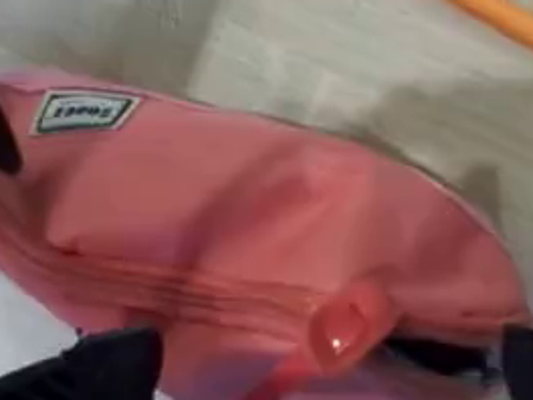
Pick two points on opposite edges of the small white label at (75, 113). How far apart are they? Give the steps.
Actual span ≈ 3.1 cm
Edge pixels: (39, 113), (130, 113)
Span in the image = 130 - 39 = 91 px
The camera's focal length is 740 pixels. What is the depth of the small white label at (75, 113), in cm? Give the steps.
Depth = focal length · actual span / span in the image = 740 · 3.1 / 91 = 25.2 cm
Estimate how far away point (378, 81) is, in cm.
27.7
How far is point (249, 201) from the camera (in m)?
0.24
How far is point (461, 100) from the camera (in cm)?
27.4
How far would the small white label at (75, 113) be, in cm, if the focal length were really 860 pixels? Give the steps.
Depth = focal length · actual span / span in the image = 860 · 3.1 / 91 = 29.3 cm
